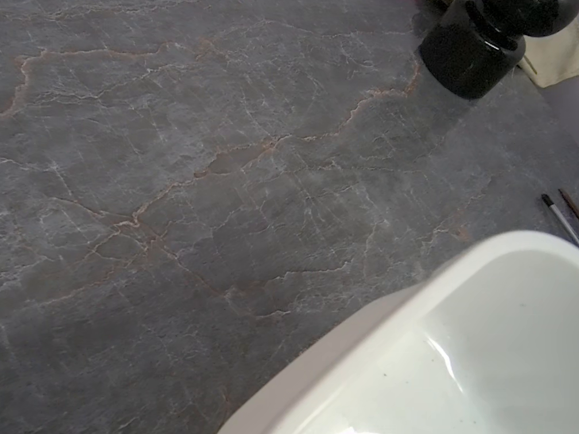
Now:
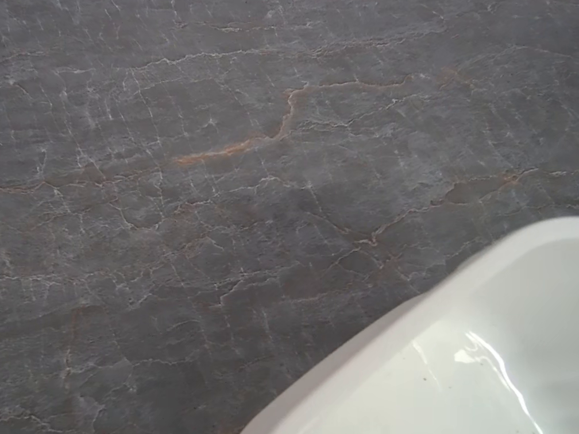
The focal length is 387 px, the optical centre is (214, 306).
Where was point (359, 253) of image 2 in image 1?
[119, 237]
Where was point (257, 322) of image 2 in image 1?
out of view
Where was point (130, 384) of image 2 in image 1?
out of view
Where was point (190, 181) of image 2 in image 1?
out of view
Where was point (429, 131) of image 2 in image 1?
[187, 102]
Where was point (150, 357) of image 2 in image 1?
out of view
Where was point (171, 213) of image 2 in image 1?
out of view
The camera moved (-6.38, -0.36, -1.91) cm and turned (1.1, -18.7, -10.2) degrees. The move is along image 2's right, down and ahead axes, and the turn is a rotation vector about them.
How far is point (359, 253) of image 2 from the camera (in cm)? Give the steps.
Same point in image 1: (119, 237)
Lens distortion: small
Without the rotation = (119, 237) rotated by (-1.1, 18.7, 10.2) degrees = (259, 242)
Disparity in x = 259 - 359 = -100 px
Pixels from centre = 259 - 214 = 45 px
Depth = (focal length * move right - pixels from centre * move ahead) / disparity = (387 * (-6.38) - 45 * (-1.91)) / (-100) = (-2469.06 - (-85.95)) / (-100) = -2383.11 / (-100) = 23.8 cm
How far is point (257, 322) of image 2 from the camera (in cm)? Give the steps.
Same point in image 1: out of view, so can't triangulate
Depth ≈ 21.4 cm
